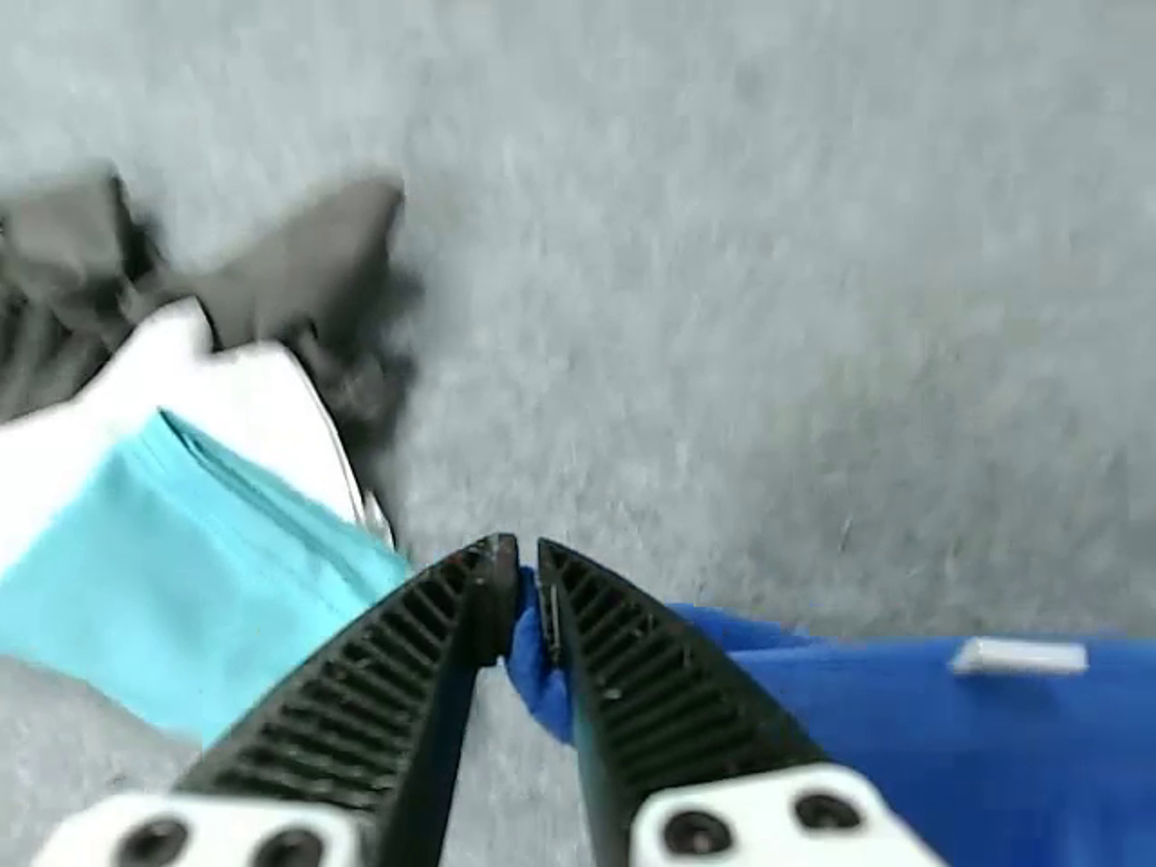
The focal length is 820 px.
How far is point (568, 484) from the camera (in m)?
0.346
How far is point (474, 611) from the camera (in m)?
0.118
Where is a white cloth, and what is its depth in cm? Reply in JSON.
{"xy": [250, 396], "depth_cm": 33.1}
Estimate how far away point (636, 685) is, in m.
0.096
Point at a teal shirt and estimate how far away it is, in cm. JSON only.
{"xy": [190, 578], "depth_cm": 31.0}
